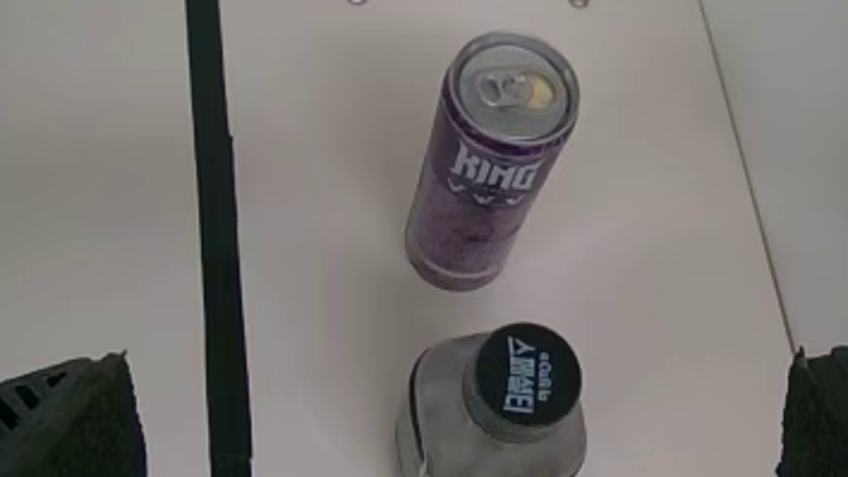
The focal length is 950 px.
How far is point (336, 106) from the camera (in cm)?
53.3
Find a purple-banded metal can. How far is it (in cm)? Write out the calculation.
Pixel: (506, 121)
Endpoints: (429, 148), (545, 178)
Apparent size = √((545 - 429)² + (178 - 148)²) = 120 px
Physical size ≈ 5.2 cm
Distance from the camera = focal length × physical size / apparent size = 950 × 5.2 / 120 = 41.2 cm
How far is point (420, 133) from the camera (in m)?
0.540
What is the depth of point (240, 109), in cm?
51.9
